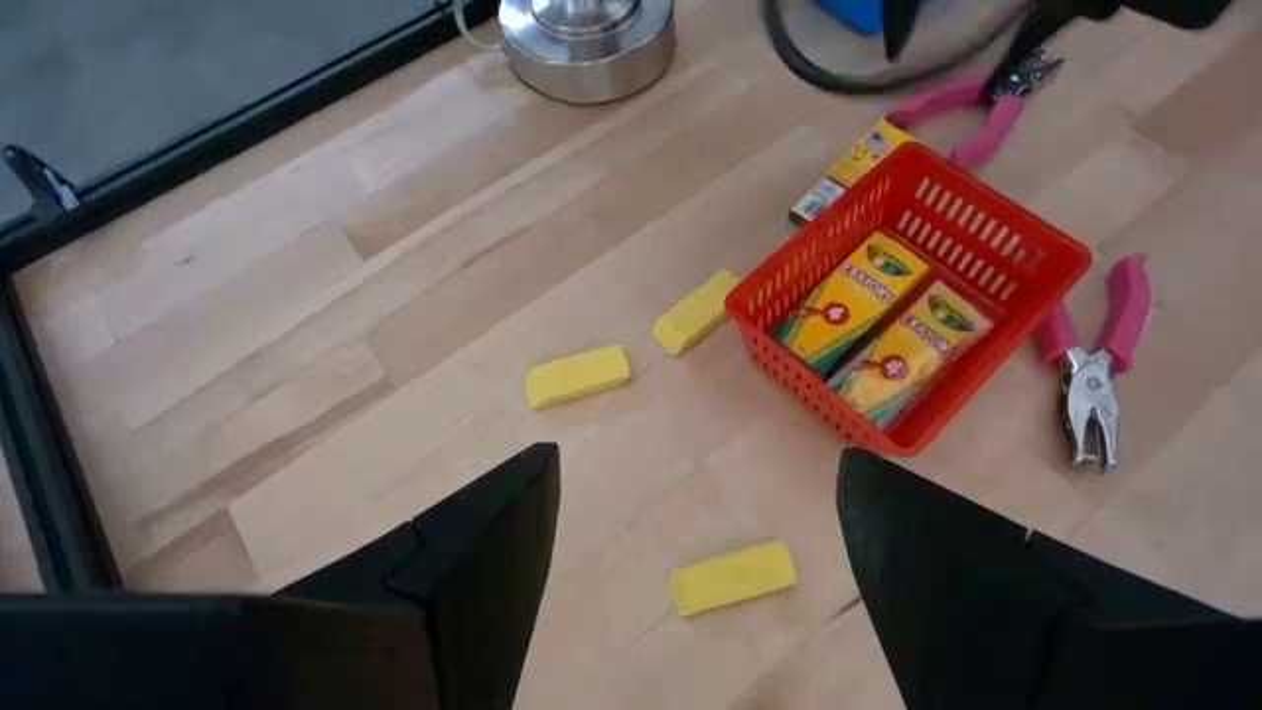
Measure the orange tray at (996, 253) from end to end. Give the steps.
Physical size ≈ 15.3 cm
Opposite edges: (801, 399), (993, 192)
Apparent size = √((993 − 801)² + (399 − 192)²) = 282 px
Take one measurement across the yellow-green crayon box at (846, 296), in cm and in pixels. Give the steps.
Physical size ≈ 3.7 cm
Opposite edges: (828, 278), (874, 324)
Apparent size = √((874 − 828)² + (324 − 278)²) = 65 px
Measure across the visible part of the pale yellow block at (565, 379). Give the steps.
Physical size ≈ 5.8 cm
Opposite edges: (527, 391), (627, 361)
Apparent size = √((627 − 527)² + (391 − 361)²) = 104 px
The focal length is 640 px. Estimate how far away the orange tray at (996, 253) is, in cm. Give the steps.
Distance from the camera = focal length × physical size / apparent size = 640 × 15.3 / 282 = 34.7 cm
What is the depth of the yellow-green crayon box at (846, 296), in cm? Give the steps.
Distance from the camera = focal length × physical size / apparent size = 640 × 3.7 / 65 = 36.4 cm
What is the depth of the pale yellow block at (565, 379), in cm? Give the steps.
Distance from the camera = focal length × physical size / apparent size = 640 × 5.8 / 104 = 35.7 cm
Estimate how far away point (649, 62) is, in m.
0.450
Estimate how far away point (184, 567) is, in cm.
32.6
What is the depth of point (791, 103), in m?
0.455
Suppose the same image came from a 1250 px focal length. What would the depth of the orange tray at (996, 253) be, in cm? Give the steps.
Distance from the camera = focal length × physical size / apparent size = 1250 × 15.3 / 282 = 67.8 cm
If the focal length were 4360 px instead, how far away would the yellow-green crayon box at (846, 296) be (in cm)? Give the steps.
Distance from the camera = focal length × physical size / apparent size = 4360 × 3.7 / 65 = 248.2 cm
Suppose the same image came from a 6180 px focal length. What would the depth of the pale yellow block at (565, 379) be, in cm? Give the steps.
Distance from the camera = focal length × physical size / apparent size = 6180 × 5.8 / 104 = 344.7 cm
